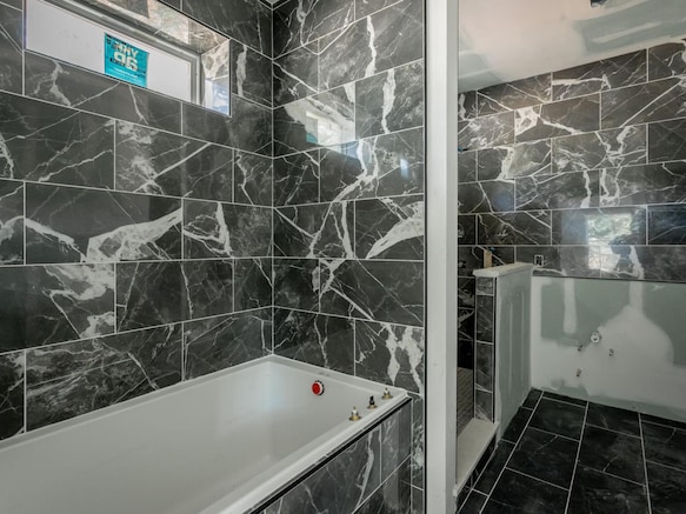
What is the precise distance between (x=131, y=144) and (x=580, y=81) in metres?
3.34

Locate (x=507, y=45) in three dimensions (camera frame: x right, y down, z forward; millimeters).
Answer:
(1253, -1614, 2702)

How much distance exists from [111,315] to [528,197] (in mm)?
3174

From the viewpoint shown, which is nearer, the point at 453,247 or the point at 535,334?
the point at 453,247

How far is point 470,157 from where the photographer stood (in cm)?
346

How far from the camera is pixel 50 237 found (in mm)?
1264

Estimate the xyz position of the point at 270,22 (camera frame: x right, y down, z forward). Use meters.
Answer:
(-0.43, -1.39, 2.07)

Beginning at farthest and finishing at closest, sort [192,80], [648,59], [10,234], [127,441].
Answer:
[648,59], [192,80], [127,441], [10,234]

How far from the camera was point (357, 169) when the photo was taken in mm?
1727

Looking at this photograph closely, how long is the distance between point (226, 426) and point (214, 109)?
1611mm

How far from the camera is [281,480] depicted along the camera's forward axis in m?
1.00

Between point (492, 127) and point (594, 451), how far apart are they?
266 cm

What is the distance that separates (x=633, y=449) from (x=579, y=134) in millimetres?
2286

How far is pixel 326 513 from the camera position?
43.9 inches

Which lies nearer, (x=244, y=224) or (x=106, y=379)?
(x=106, y=379)

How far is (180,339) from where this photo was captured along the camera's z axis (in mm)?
1667

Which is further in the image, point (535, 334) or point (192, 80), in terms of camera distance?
point (535, 334)

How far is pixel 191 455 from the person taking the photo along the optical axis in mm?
1586

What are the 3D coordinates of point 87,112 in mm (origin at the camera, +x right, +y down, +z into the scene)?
(-997, -565, 1348)

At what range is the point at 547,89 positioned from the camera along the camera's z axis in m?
3.06

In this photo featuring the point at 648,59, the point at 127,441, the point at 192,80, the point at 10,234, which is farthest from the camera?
the point at 648,59

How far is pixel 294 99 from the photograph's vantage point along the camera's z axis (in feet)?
6.49

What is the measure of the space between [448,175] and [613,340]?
230 centimetres
